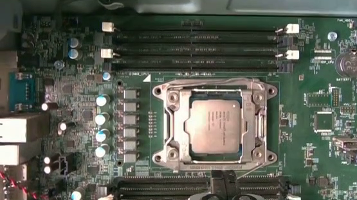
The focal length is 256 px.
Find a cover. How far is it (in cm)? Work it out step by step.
Pixel: (173, 127)
Opposite edges: (164, 124), (267, 125)
Apparent size = sqrt((267 - 164)**2 + (125 - 124)**2) = 103 px
True size ~ 8.3 cm
Distance from the camera = focal length * true size / apparent size = 256 * 8.3 / 103 = 20.6 cm
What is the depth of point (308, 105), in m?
0.21
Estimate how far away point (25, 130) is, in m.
0.18
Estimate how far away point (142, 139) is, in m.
0.21
